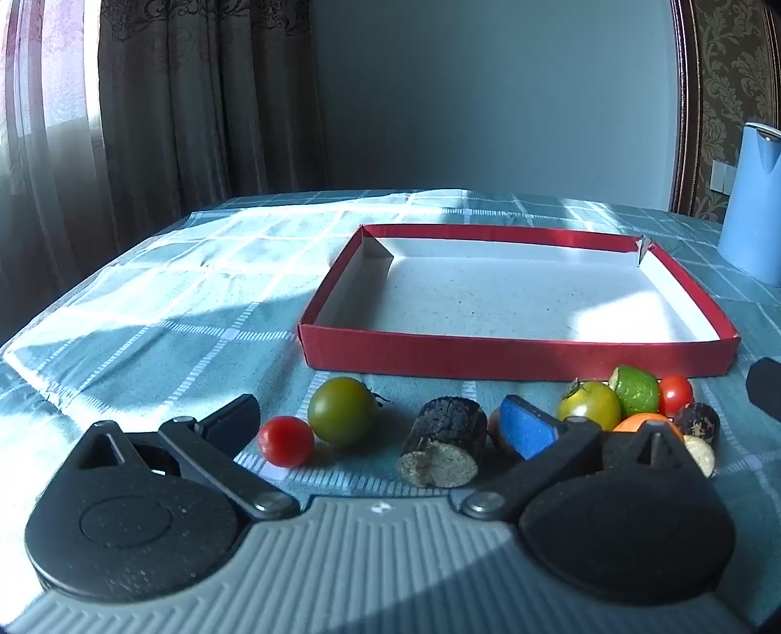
Thinking about the green tomato at (342, 408), would the red box at (494, 302) need to go farther away from the camera or closer to the camera to end up in the same spot?
Answer: Closer.
In image coordinates, must the red box at (494, 302) move up or down to reach the red tomato at (286, 439)?
Answer: Down.
In terms of the image's left and right, which way does the green tomato at (342, 408) go to reach the red box at (494, 302)?
Answer: Right.
The red tomato at (286, 439) stays where it is. Does the red box at (494, 302) need to be moved left or right to reach it?
Answer: Left.
The green tomato at (342, 408) doesn't move. Which direction in the frame, up or down, does the red box at (494, 302) have to travel to reach it?
Answer: Down.
